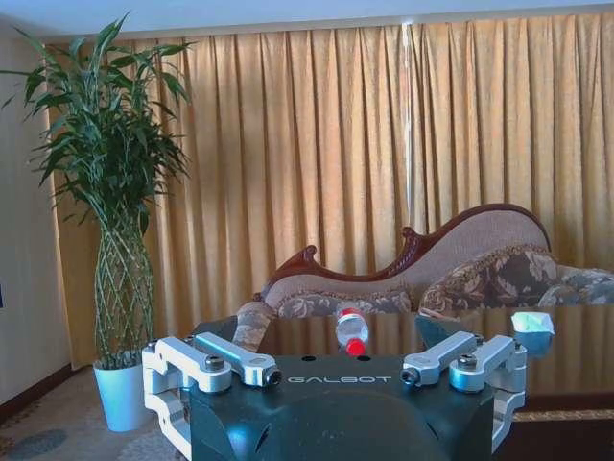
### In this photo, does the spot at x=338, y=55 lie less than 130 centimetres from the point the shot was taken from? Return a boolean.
False

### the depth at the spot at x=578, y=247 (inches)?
104.8 inches.

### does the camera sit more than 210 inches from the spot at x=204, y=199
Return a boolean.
False

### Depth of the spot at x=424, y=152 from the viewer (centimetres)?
266.4 centimetres.

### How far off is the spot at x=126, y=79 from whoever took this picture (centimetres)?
207.0 centimetres.

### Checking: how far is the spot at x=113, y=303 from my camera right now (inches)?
80.0 inches.

